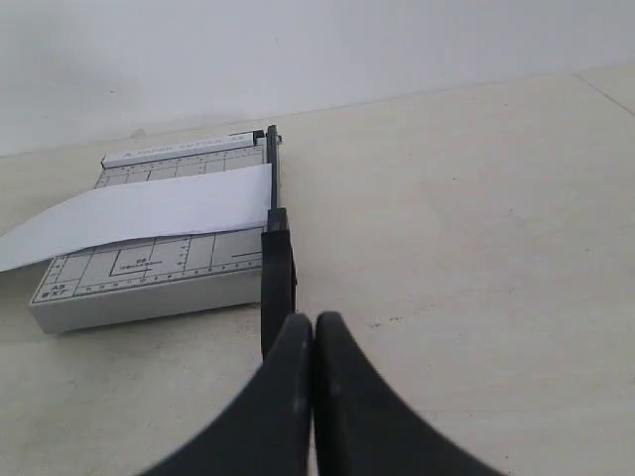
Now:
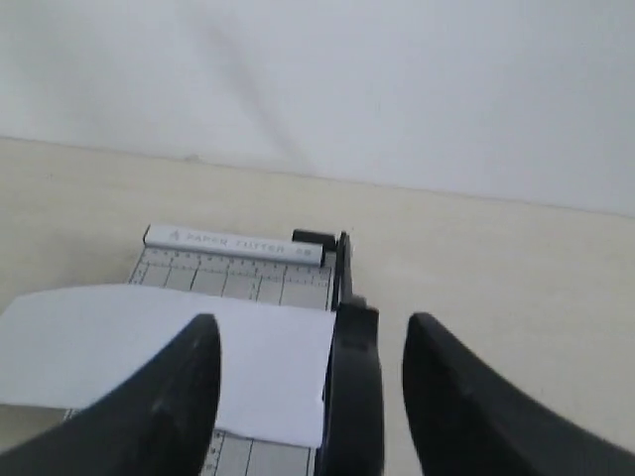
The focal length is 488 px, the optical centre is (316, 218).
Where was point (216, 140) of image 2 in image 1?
[155, 106]
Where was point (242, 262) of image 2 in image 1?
[188, 158]
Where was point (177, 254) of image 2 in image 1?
[132, 167]
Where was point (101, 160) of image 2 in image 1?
[60, 152]
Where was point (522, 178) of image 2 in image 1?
[410, 70]
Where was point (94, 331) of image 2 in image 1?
[69, 219]
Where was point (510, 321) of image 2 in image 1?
[421, 155]
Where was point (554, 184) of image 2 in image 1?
[436, 68]
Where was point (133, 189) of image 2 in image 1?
[91, 161]
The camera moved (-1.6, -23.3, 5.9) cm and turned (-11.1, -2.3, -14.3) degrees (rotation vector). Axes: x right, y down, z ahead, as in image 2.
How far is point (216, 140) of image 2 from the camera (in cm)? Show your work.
Match in image 1: (155, 106)
Lens distortion: small
With the camera's turn undone = (155, 106) rotated by (11.1, 2.3, 14.3) degrees = (212, -34)
Parallax in y = -34 - 140 = -174 px
Pixels from centre = -34 - 218 = -252 px
Depth = (focal length * move down - pixels from centre * move ahead) / parallax = (488 * (-23.3) - (-252) * 5.9) / (-174) = (-11370.4 - (-1486.8)) / (-174) = -9883.6 / (-174) = 56.8 cm
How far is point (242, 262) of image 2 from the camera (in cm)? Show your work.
Match in image 1: (188, 158)
Lens distortion: small
With the camera's turn undone = (188, 158) rotated by (11.1, 2.3, 14.3) degrees = (234, 31)
Parallax in y = 31 - 262 = -231 px
Pixels from centre = 31 - 218 = -187 px
Depth = (focal length * move down - pixels from centre * move ahead) / parallax = (488 * (-23.3) - (-187) * 5.9) / (-231) = (-11370.4 - (-1103.3)) / (-231) = -10267.1 / (-231) = 44.4 cm
